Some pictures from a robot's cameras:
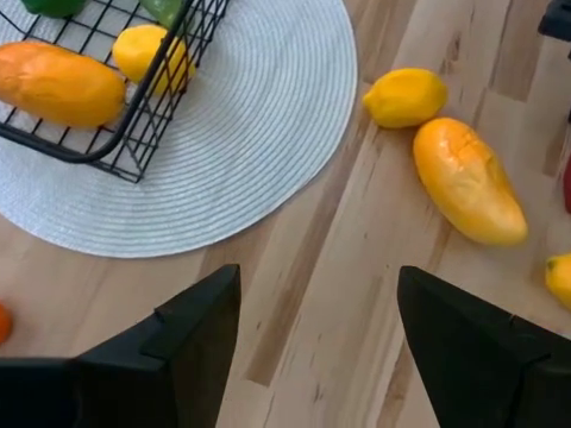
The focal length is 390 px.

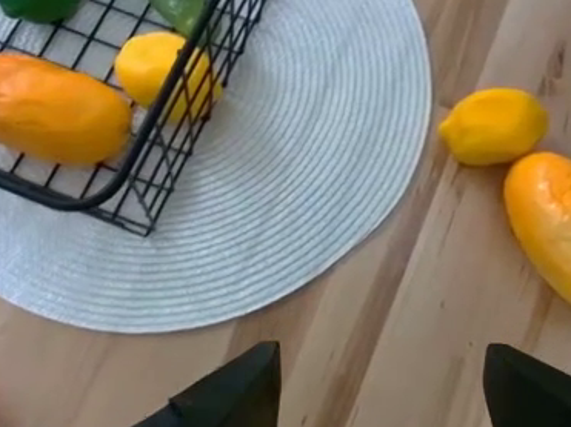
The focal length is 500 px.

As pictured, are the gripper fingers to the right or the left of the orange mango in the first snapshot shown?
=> Right.
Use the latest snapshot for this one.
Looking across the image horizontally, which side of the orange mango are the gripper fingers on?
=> Right.
